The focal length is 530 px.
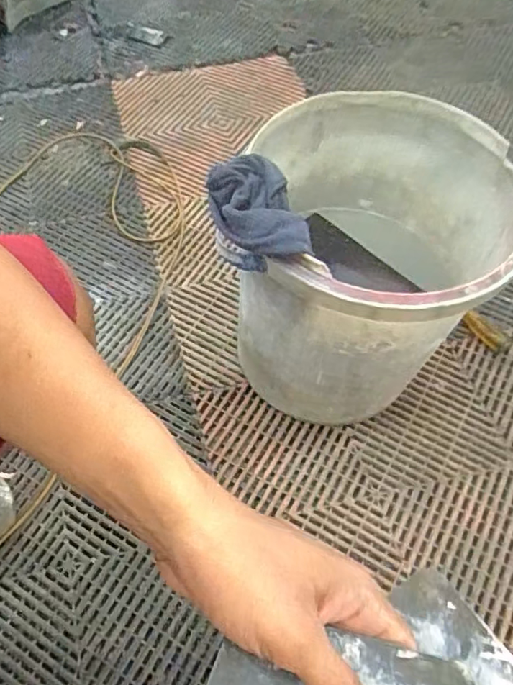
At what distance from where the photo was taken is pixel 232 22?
1.358m

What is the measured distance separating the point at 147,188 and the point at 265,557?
2.917 feet

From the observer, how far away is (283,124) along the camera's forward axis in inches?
25.00

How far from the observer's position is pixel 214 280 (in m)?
0.896

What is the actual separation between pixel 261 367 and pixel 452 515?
0.310 metres

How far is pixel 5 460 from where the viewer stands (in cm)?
67.5

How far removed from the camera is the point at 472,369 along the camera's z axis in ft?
2.739

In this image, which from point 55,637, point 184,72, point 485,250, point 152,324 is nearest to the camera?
point 55,637

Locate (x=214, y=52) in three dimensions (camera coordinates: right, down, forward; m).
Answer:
(-0.120, -0.670, 1.301)

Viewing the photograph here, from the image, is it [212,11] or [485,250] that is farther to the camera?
[212,11]

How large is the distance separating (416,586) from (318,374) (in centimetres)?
35.5

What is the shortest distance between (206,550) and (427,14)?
1569 mm

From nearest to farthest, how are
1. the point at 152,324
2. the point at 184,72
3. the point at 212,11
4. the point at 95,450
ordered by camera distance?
the point at 95,450 < the point at 152,324 < the point at 184,72 < the point at 212,11

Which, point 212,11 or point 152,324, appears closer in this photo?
point 152,324

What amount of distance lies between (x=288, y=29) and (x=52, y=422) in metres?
1.349

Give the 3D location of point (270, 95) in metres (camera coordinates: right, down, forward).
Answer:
(0.010, -0.510, 1.174)

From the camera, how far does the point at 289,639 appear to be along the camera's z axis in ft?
0.714

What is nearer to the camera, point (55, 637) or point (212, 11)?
point (55, 637)

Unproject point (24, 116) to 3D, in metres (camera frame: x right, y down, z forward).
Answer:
(-0.499, -0.468, 1.090)

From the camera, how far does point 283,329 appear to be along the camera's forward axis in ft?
1.999

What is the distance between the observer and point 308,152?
2.244 feet

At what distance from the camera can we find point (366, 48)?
4.419ft

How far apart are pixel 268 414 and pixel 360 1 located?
121.2cm
